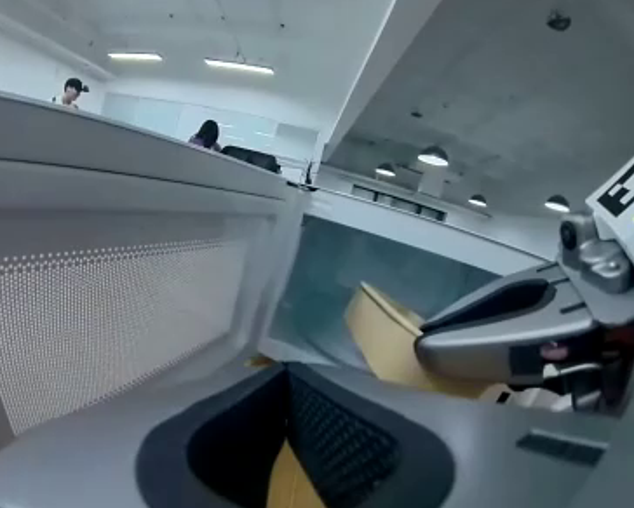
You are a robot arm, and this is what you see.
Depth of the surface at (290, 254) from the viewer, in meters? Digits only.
0.323

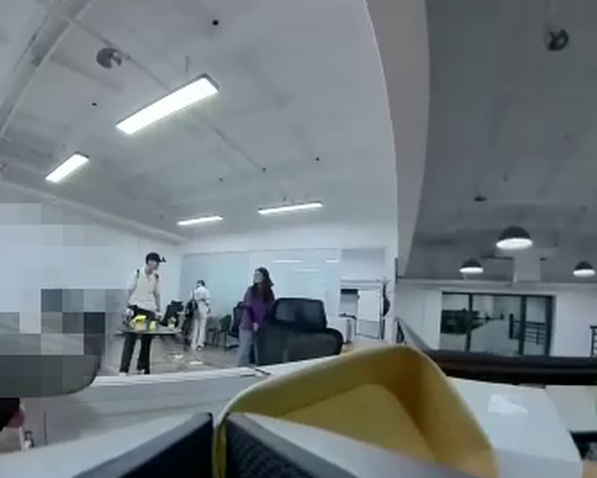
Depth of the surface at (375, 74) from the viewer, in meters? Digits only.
2.785

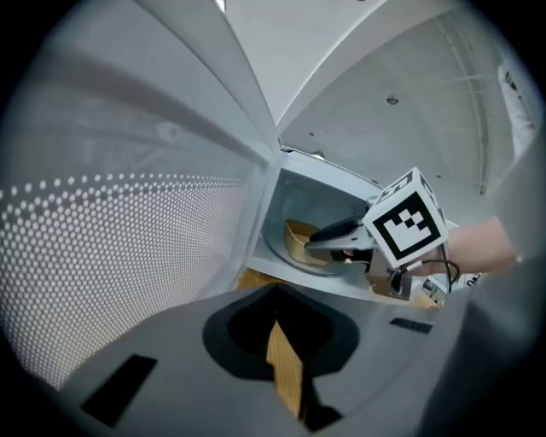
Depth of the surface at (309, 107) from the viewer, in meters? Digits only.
2.812

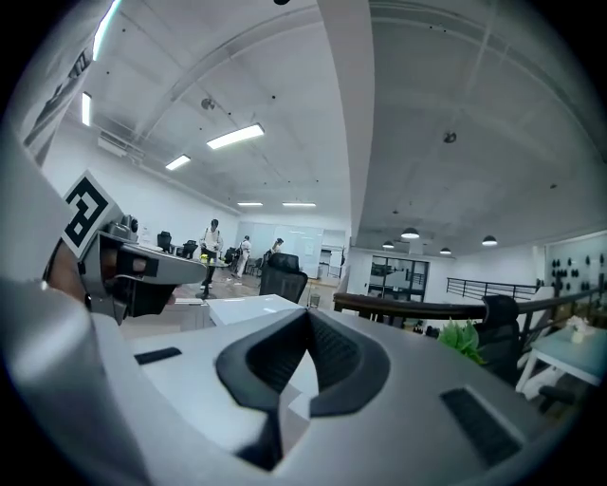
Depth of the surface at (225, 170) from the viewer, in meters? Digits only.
4.055

